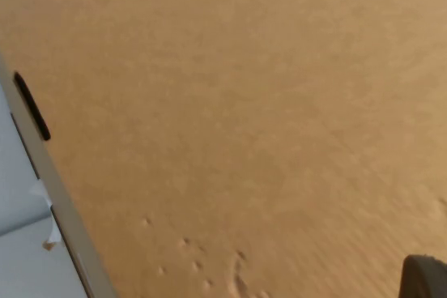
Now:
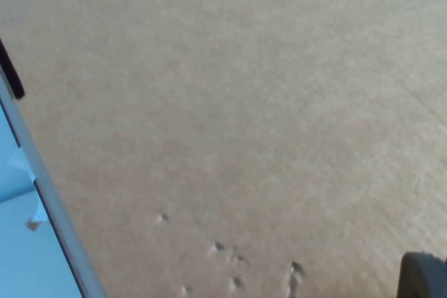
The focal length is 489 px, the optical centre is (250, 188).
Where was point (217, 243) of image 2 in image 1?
[185, 238]
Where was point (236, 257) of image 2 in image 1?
[198, 248]
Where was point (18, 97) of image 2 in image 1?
[46, 139]
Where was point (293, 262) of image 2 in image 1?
[239, 252]
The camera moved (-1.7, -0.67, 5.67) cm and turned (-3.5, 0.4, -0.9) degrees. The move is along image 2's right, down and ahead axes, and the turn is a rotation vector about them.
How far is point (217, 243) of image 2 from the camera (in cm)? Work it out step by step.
Match in image 1: (185, 238)
Lens distortion: small
Corrected for the turn = (185, 238) rotated by (3.5, -0.4, 0.9) degrees = (181, 207)
Disparity in x = 181 - 217 = -36 px
Pixels from centre = 181 - 250 = -69 px
Depth = (focal length · move right - pixels from centre · move ahead) / disparity = (489 · (-1.7) - (-69) · 5.67) / (-36) = (-831.3 - (-391.23)) / (-36) = -440.07 / (-36) = 12.2 cm
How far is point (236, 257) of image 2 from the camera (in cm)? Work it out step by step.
Match in image 1: (198, 248)
Lens distortion: small
Corrected for the turn = (198, 248) rotated by (3.5, -0.4, 0.9) degrees = (194, 217)
Disparity in x = 194 - 236 = -42 px
Pixels from centre = 194 - 250 = -56 px
Depth = (focal length · move right - pixels from centre · move ahead) / disparity = (489 · (-1.7) - (-56) · 5.67) / (-42) = (-831.3 - (-317.52)) / (-42) = -513.78 / (-42) = 12.2 cm
